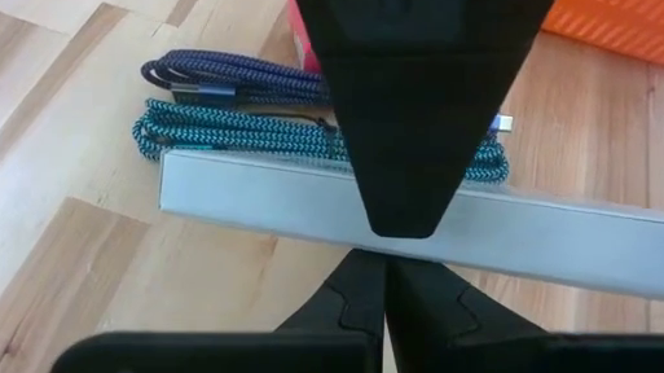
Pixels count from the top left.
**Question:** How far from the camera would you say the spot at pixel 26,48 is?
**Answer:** Approx. 21 centimeters.

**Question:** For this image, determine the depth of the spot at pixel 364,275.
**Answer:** Approx. 8 centimeters.

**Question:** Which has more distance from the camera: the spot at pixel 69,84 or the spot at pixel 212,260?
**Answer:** The spot at pixel 69,84.

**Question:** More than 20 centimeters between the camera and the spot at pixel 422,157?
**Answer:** Nope.

